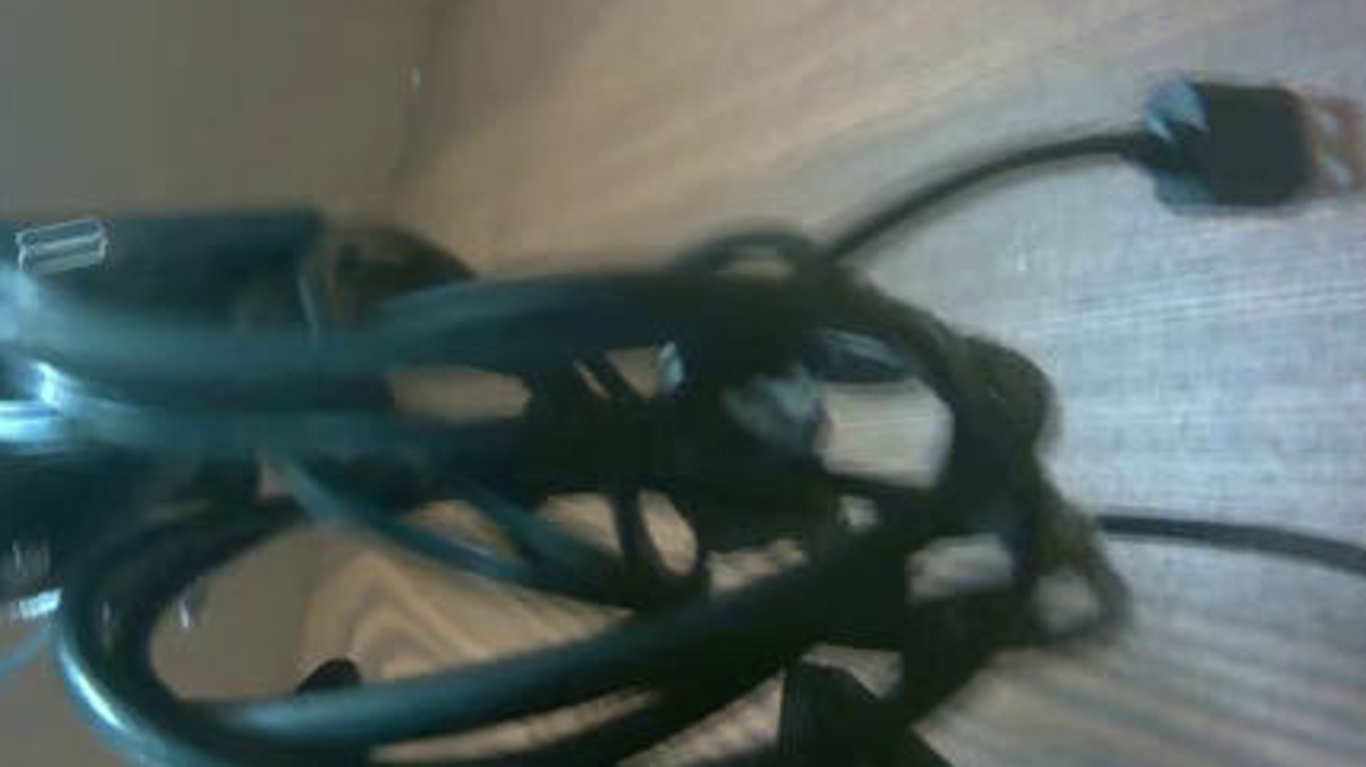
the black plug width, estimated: 3.1 cm.
